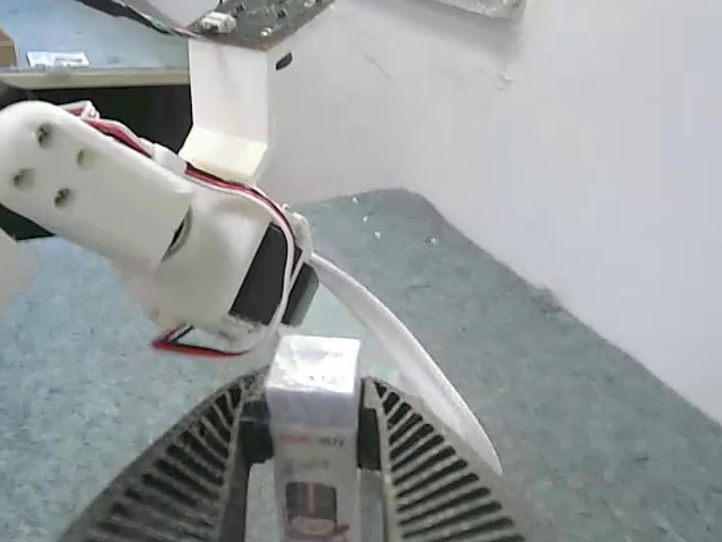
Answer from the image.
Taking 10 inches as the threshold, is the eraser at (313,457) beyond it from the camera? Yes or no? No
Order the spot at (547,33) and the spot at (591,469) by distance to the camera: which is closest? The spot at (591,469)
What distance is the spot at (180,483) from the camera at? 3.7 inches
Is the spot at (333,540) more than 9 inches from where the picture was taken? Yes or no? No
So how far away from us is the spot at (330,162) in this picture? 39.1 inches
Which is the more faraway one, the spot at (440,282) or the spot at (329,490)? The spot at (440,282)
